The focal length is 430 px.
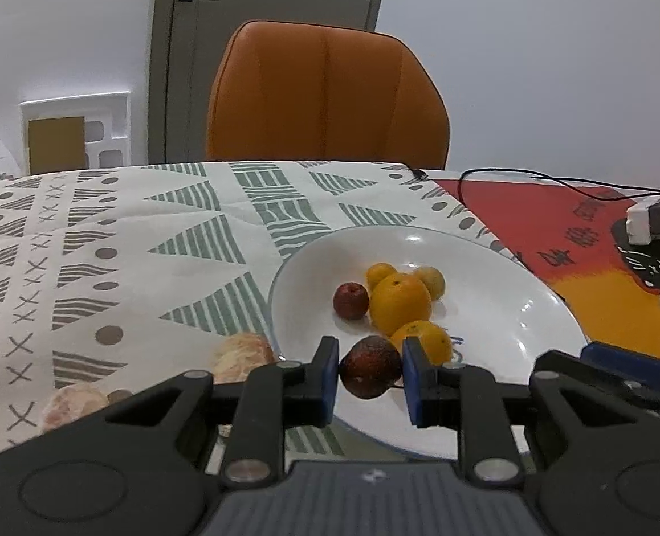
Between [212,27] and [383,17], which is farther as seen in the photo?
[383,17]

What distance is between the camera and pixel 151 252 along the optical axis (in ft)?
1.038

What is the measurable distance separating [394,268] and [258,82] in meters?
0.470

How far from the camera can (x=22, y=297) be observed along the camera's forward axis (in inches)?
9.69

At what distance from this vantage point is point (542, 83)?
0.867m

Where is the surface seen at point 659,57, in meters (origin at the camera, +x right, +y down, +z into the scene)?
(0.630, -0.407, 0.559)

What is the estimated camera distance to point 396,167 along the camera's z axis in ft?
1.757

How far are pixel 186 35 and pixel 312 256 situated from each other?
143.8 centimetres

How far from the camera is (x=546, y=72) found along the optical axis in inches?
33.32

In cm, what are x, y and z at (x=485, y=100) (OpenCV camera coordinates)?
(43.2, -47.1, 106.9)

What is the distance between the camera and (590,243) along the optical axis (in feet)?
1.534

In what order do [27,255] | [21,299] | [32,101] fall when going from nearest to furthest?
[21,299]
[27,255]
[32,101]

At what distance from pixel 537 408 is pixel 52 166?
5.704 ft

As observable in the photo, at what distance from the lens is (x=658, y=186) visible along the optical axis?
635 mm

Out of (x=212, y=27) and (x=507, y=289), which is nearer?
(x=507, y=289)

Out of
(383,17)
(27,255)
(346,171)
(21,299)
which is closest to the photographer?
(21,299)

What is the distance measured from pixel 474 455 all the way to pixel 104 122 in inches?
66.50

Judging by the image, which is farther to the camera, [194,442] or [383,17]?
[383,17]

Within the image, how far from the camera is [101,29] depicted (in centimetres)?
119.3

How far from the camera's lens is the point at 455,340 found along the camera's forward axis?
282 mm

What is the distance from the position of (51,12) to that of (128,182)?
1325 millimetres

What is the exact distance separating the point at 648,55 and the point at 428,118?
49.0cm

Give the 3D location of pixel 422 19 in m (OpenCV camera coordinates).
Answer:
(0.305, -0.859, 1.262)
